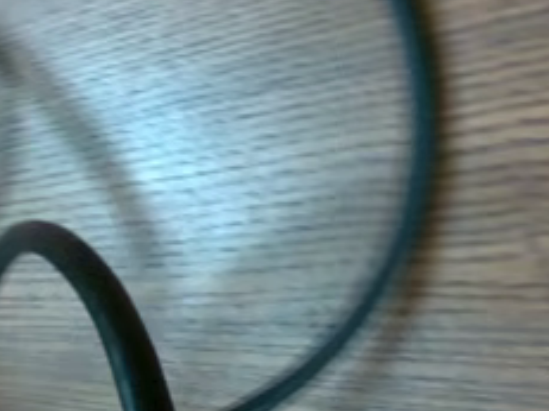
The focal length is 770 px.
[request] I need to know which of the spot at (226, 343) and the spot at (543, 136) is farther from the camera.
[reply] the spot at (226, 343)
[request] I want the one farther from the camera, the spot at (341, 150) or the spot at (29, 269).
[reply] the spot at (29, 269)
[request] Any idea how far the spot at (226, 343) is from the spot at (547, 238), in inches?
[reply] 3.1in
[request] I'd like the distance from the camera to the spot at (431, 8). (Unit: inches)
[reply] 6.4in
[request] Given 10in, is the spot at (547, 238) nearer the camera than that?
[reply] yep
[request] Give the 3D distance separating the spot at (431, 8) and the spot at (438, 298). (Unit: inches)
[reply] 2.3in
